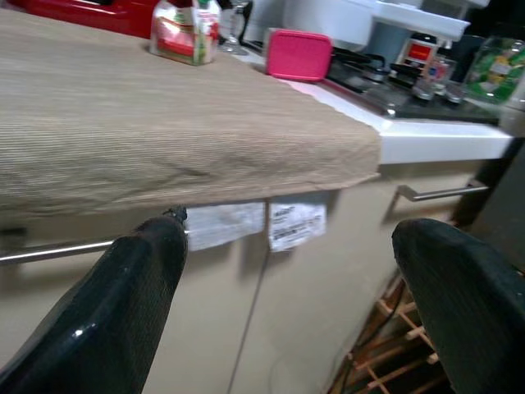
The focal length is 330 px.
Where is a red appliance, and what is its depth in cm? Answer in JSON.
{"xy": [126, 16], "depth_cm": 47.1}
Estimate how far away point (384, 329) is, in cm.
66.8
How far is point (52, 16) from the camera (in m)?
0.443
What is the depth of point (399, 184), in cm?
45.4
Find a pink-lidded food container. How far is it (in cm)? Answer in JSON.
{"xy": [298, 55], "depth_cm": 48.9}
